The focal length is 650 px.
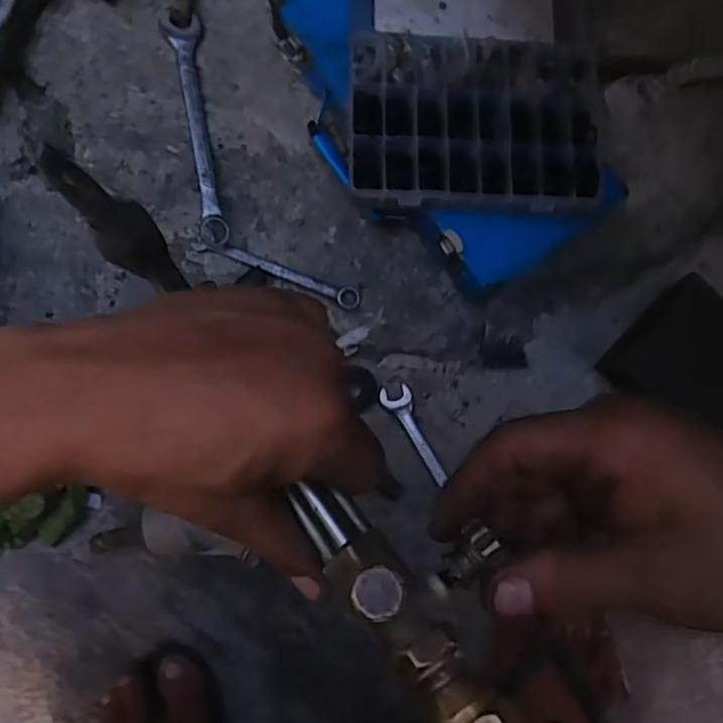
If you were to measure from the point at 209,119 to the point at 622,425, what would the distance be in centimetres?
48.8

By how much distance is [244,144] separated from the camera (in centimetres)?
58.6

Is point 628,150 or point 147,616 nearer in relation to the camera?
point 147,616

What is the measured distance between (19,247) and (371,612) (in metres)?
0.518

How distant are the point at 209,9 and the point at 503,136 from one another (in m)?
0.305

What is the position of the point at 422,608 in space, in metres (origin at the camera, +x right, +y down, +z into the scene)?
(0.021, 0.085, 0.223)

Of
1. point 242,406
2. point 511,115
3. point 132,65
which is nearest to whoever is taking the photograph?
point 242,406

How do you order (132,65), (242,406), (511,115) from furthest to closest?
(132,65), (511,115), (242,406)

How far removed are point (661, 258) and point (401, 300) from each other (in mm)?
262

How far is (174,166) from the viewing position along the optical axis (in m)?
0.585

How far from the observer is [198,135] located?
0.574 metres

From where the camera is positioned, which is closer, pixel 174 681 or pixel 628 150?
pixel 174 681

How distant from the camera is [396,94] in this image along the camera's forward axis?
1.676 ft

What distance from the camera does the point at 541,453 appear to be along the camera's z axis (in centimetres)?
21.9

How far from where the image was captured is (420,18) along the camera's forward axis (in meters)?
0.551

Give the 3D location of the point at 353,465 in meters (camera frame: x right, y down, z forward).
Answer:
(-0.003, 0.038, 0.235)

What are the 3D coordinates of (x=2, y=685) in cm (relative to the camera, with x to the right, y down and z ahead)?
(-29.7, 26.8, 53.9)

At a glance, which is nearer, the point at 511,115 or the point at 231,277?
the point at 511,115

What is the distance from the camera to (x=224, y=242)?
59.2cm

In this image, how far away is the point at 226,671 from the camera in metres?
0.540

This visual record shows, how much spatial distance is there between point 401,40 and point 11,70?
36.0 cm

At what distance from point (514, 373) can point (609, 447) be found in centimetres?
38.6

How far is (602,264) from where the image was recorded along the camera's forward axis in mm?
607
